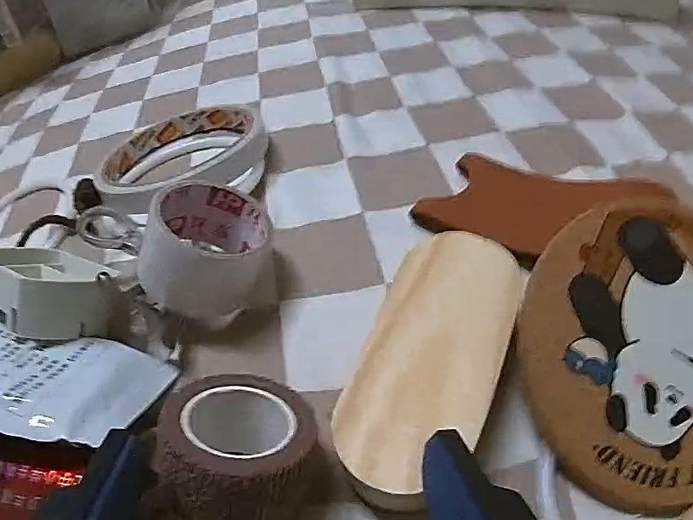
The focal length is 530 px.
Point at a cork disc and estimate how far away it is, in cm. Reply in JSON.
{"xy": [650, 323], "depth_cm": 12.7}
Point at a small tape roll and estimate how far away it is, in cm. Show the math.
Location: (235, 438)
Edges: (157, 435), (302, 476)
Apparent size = √((302 − 157)² + (476 − 435)²) = 151 px
Physical size ≈ 3.7 cm
Depth = focal length × physical size ÷ apparent size = 530 × 3.7 ÷ 151 = 13.0 cm
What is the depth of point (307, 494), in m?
0.145
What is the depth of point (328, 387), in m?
0.166
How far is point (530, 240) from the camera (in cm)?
17.0
